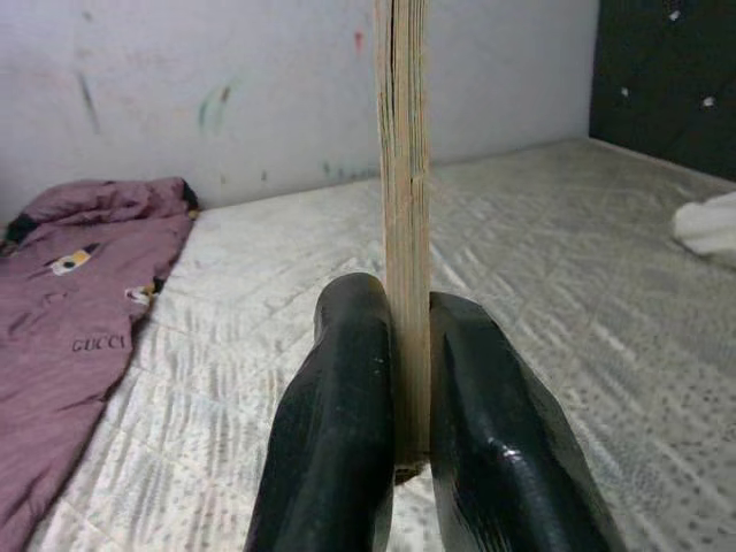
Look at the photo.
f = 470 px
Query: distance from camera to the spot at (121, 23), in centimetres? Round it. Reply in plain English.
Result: Maybe 116 cm.
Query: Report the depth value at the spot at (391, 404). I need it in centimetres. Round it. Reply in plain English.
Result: About 7 cm from the camera.
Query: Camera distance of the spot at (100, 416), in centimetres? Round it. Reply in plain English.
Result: The camera is 66 cm from the spot at (100, 416).
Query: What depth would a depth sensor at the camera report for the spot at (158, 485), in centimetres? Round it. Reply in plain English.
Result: Its depth is about 54 cm.
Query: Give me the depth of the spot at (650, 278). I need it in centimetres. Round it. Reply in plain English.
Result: Estimated at 77 cm.
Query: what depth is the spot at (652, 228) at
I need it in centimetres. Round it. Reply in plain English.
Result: It's about 92 cm away.
